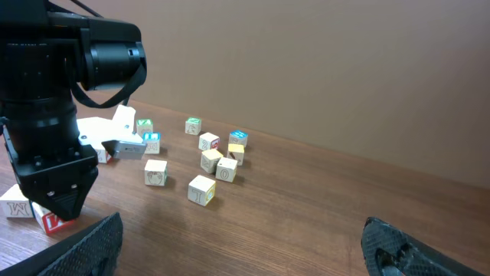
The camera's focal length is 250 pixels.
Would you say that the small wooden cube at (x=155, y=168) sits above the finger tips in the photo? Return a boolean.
True.
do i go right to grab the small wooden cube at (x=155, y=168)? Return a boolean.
False
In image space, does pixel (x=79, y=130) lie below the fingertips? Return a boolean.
False.
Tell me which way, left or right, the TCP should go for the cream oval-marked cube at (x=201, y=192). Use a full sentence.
Relative to my fingers, the cream oval-marked cube at (x=201, y=192) is on my left.
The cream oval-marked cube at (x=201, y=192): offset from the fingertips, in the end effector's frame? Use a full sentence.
Measured from the fingertips in the end effector's frame, the cream oval-marked cube at (x=201, y=192) lies 6.0 cm left, 14.8 cm down and 22.0 cm forward.
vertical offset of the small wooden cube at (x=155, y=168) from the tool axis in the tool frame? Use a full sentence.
In the gripper's own frame, the vertical correction needed to align with the small wooden cube at (x=155, y=168) is 13.2 cm down.
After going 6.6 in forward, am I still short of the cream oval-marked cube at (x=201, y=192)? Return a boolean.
True
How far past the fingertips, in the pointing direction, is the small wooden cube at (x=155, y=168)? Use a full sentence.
To be level with the small wooden cube at (x=155, y=168), the gripper must still advance 25.7 cm.
